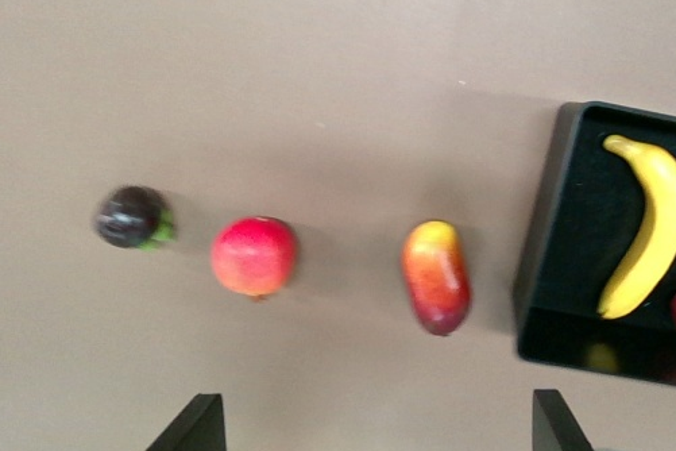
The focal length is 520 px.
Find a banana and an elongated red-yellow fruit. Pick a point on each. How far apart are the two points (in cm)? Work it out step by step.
Banana: pixel (663, 180), depth ≈ 49.2 cm
Elongated red-yellow fruit: pixel (432, 261), depth ≈ 51.4 cm
Gap across the image ≈ 23.1 cm
Depth gap = 51.4 - 49.2 = 2.2 cm
Straight-line distance = sqrt(gap across the image^2 + depth gap^2) = sqrt(23.1^2 + 2.2^2) = 23.2 cm
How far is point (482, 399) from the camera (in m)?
0.611
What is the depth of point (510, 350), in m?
0.592
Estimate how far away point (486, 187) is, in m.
0.537
